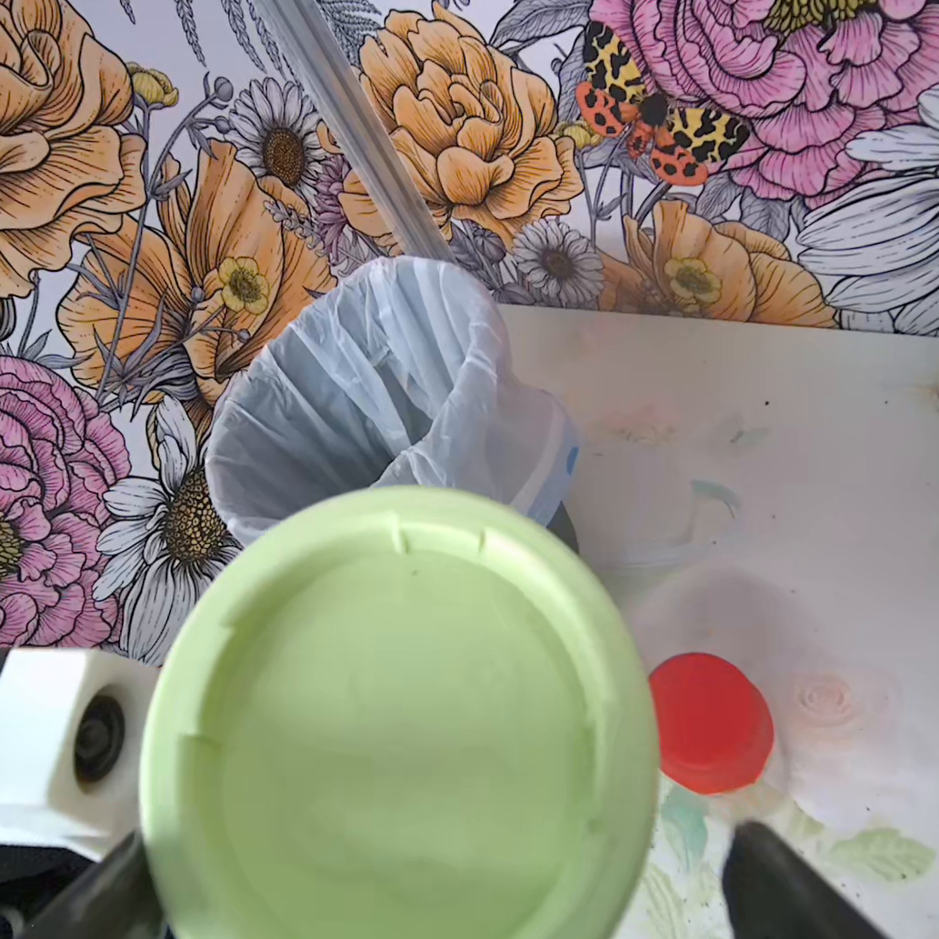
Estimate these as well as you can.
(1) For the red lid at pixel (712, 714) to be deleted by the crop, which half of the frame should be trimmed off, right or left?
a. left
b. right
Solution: b. right
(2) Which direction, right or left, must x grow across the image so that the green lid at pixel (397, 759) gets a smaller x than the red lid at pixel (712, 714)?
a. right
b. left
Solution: a. right
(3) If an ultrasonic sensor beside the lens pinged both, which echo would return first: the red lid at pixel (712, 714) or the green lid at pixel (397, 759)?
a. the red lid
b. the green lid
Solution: b. the green lid
